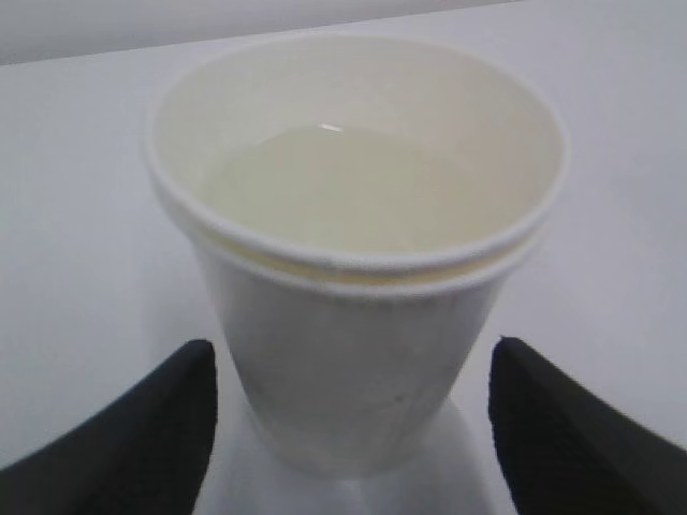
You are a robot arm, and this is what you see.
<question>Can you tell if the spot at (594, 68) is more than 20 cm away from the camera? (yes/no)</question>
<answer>yes</answer>
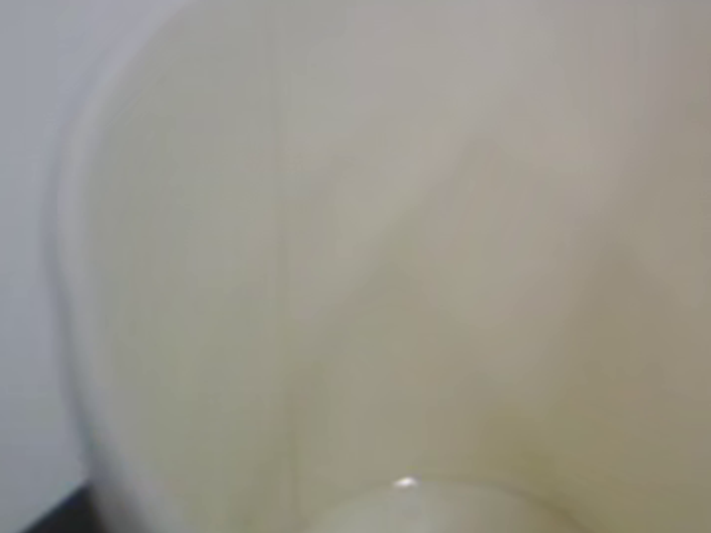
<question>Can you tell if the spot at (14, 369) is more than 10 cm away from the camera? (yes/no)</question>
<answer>yes</answer>
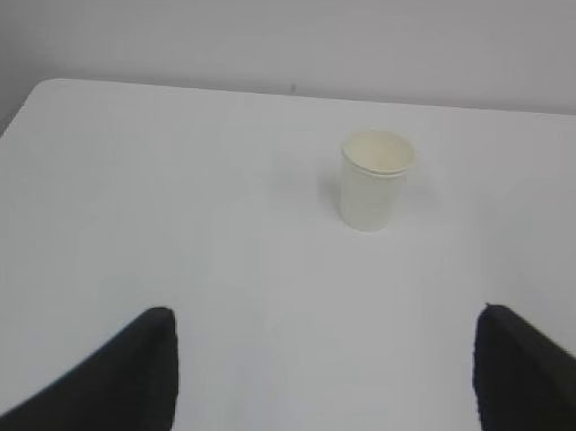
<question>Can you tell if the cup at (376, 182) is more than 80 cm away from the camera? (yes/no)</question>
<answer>no</answer>
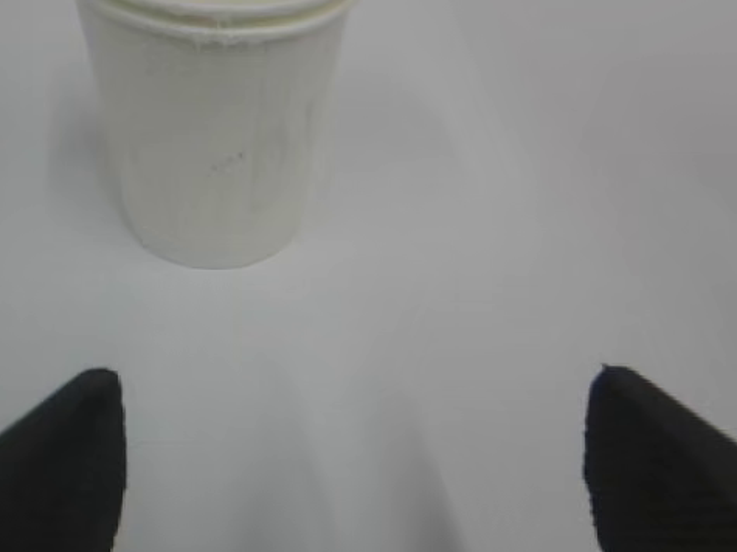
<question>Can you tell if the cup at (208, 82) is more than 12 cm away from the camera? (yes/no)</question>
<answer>yes</answer>
